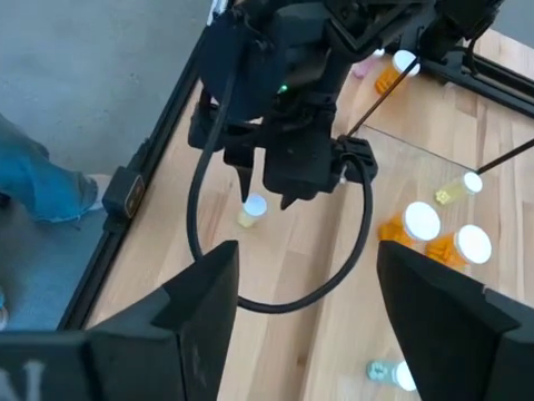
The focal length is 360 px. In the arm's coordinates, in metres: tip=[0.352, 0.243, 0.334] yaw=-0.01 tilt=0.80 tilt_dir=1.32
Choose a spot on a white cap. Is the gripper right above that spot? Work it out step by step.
White cap: at (421, 218)
Going straight down, the gripper lands at: (208, 330)
Gap right in the picture ~ 0.222 m
Gap up in the picture ~ 0.115 m
Picture right, in the arm's axes = (cos(yaw), sin(yaw)) = (cos(-0.01), sin(-0.01)) = (1.000, -0.010)
Picture up, in the arm's axes = (-sin(yaw), cos(yaw)) = (0.010, 1.000)
Move = gap right * picture right + gap up * picture up = 0.222 * (1.000, -0.010) + 0.115 * (0.010, 1.000) = (0.223, 0.113) m
Goal = tip + move = (0.352, 0.243) + (0.223, 0.113) = (0.575, 0.356) m
Length of the move = sqrt(0.223**2 + 0.113**2) = 0.250 m
Lined up (within 0.02 m)? 0.250 >= 0.02, so no
